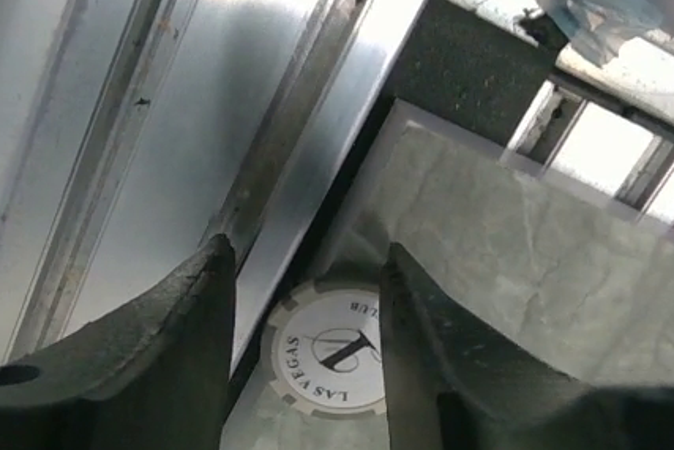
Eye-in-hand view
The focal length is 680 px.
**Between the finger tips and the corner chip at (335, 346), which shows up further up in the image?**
the finger tips

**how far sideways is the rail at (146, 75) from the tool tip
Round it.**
left by 3 cm

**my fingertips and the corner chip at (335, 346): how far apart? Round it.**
3 cm

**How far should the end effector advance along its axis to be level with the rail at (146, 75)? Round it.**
2 cm

